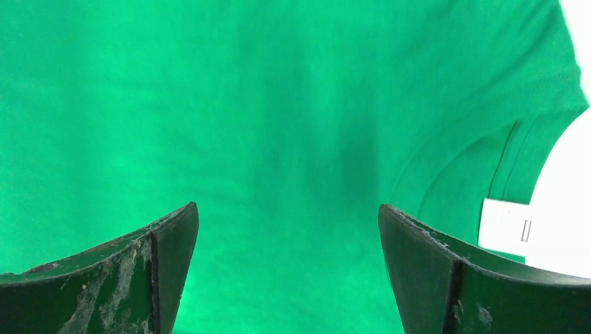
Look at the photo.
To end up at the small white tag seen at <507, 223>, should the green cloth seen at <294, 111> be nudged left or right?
Right.

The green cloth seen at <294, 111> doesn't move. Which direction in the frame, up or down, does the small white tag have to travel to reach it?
Up.

